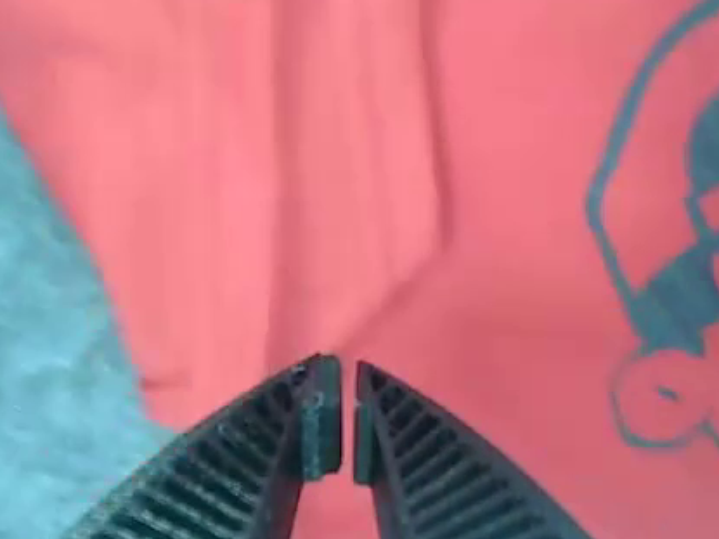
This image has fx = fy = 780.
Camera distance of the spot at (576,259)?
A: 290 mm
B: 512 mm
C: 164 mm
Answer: C
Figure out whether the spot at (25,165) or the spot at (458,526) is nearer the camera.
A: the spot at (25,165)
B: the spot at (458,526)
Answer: B
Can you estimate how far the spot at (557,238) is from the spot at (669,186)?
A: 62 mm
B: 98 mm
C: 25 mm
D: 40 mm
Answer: C
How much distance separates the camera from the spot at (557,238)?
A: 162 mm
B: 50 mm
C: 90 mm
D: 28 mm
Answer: A
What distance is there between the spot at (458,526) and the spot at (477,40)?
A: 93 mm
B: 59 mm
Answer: A
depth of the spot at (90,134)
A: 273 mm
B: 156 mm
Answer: B
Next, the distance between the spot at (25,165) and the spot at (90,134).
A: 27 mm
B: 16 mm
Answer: B
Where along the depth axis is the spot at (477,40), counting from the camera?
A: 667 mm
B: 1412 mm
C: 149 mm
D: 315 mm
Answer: C
